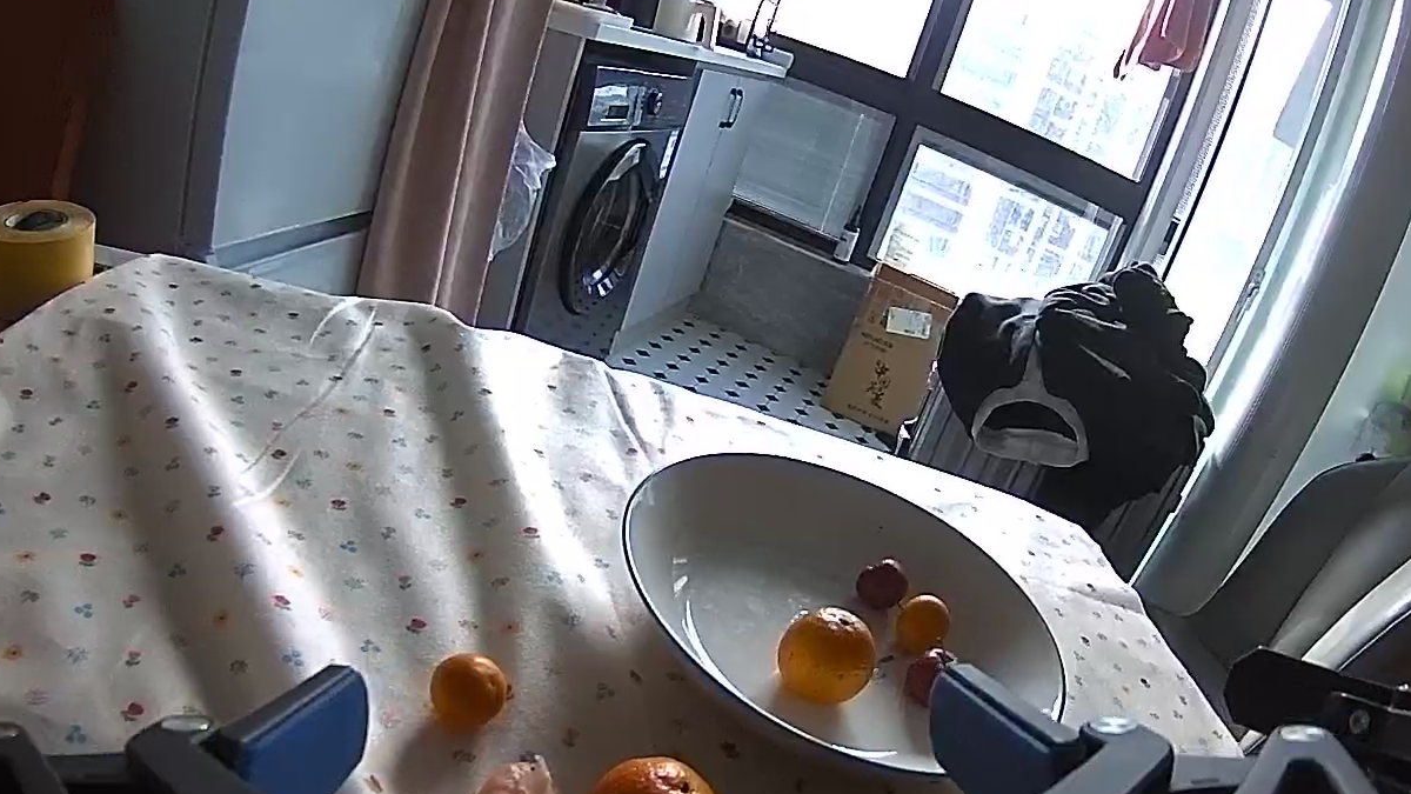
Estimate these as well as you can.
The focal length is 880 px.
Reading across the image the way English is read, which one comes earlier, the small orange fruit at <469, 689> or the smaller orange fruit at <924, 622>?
the small orange fruit

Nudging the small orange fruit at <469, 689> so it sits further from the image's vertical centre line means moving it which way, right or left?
left

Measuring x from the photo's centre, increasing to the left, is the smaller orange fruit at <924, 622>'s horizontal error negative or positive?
negative

